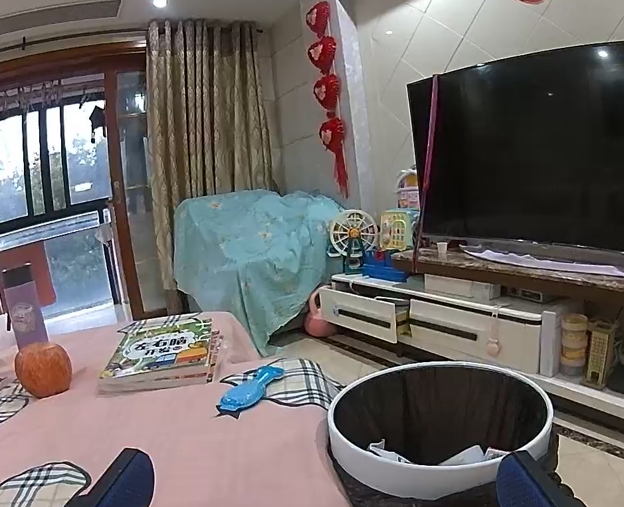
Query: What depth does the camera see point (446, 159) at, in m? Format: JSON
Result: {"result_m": 1.595}
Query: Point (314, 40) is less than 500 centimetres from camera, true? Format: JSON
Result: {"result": true}
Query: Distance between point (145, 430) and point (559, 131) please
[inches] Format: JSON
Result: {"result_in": 55.9}
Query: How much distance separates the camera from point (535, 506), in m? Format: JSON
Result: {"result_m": 0.070}
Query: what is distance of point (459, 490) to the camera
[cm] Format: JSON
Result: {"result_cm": 22.5}
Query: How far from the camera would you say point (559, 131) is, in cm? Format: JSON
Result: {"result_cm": 116.6}
